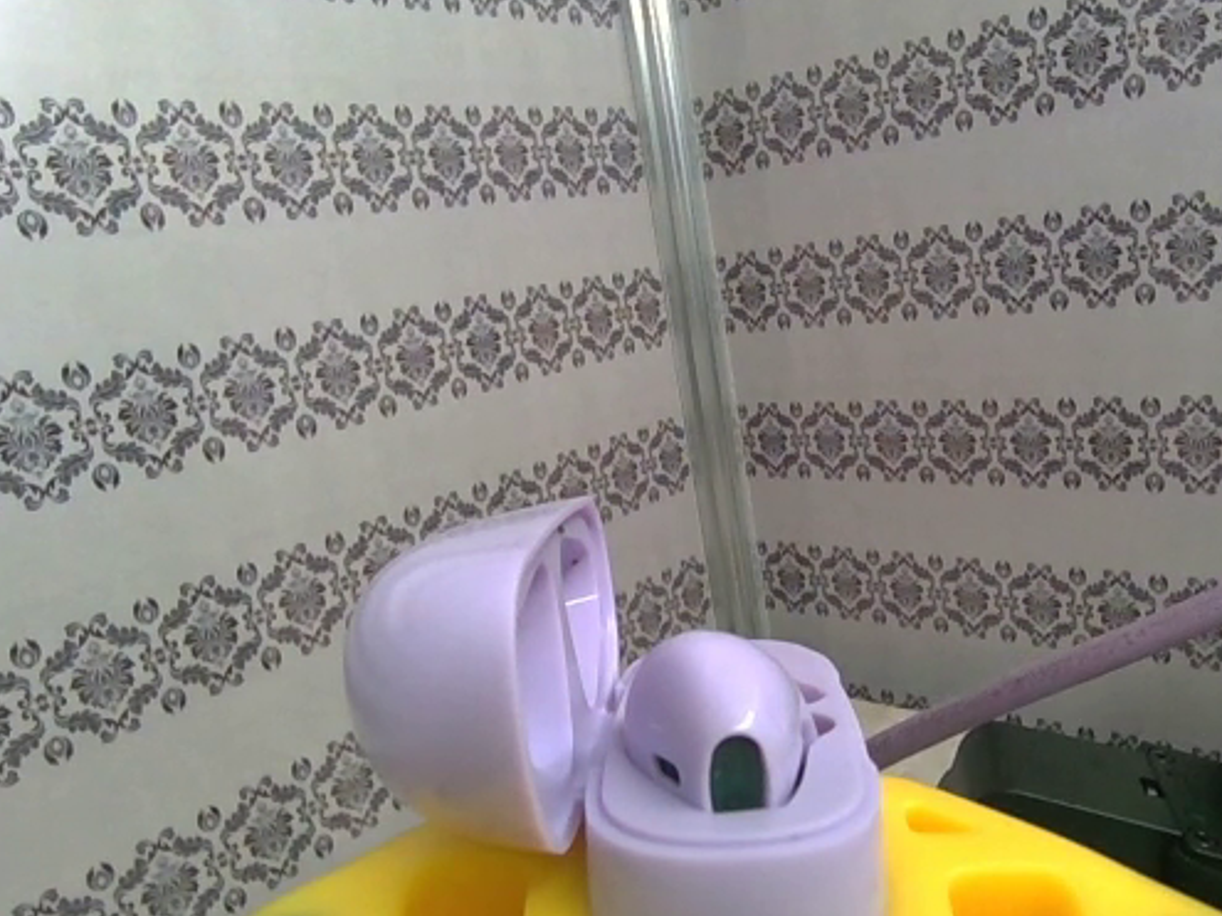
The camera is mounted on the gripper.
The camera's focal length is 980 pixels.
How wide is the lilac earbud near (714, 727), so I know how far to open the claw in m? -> 0.014 meters.
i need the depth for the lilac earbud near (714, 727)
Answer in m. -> 0.064 meters.
